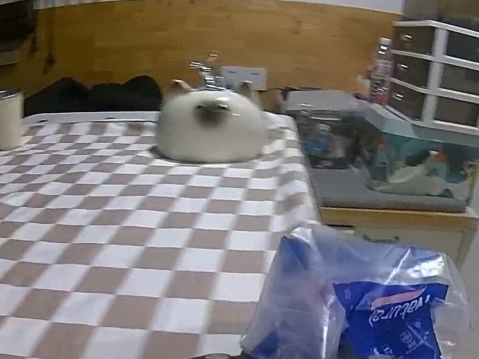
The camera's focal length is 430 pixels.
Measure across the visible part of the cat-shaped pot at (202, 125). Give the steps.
True size ≈ 16.8 cm
Opposite edges: (158, 120), (266, 124)
Apparent size = √((266 − 158)² + (124 − 120)²) = 108 px
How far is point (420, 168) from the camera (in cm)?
118.0
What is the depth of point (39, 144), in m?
0.67
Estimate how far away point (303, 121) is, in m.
1.29
